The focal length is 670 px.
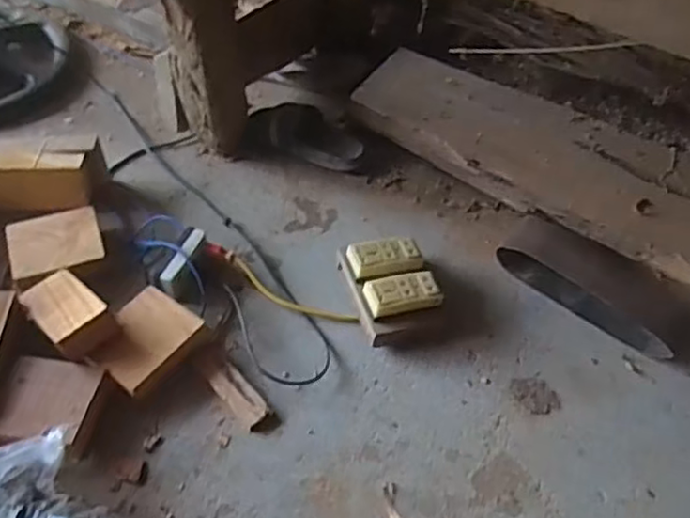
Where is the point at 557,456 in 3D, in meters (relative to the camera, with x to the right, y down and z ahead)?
(0.266, 0.248, 0.825)

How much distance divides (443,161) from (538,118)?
0.197m

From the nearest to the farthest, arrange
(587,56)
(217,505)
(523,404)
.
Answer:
(217,505)
(523,404)
(587,56)

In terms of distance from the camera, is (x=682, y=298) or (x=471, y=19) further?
(x=471, y=19)

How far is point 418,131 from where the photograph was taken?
3.734ft

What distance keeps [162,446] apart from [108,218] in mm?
394

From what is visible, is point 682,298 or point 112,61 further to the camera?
point 112,61

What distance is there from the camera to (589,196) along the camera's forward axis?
3.463 ft

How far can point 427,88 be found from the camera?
1223mm

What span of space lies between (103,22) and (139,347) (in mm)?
855

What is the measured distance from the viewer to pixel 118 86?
4.189ft

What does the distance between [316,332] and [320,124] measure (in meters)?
0.418

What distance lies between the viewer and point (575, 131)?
1.152 meters

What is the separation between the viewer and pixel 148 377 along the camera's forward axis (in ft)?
2.744

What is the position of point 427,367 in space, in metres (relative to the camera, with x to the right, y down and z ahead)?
(0.112, 0.147, 0.902)

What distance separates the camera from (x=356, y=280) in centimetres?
93.2

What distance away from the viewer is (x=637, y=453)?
32.88 inches

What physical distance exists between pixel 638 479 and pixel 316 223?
58.7 centimetres

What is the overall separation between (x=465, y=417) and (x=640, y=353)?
0.285 metres

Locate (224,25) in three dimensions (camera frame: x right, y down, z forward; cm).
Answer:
(-17.5, -34.0, 98.7)

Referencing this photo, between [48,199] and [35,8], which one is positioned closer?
[48,199]

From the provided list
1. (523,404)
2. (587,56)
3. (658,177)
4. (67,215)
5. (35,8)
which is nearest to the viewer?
(523,404)

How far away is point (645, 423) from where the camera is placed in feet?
2.835
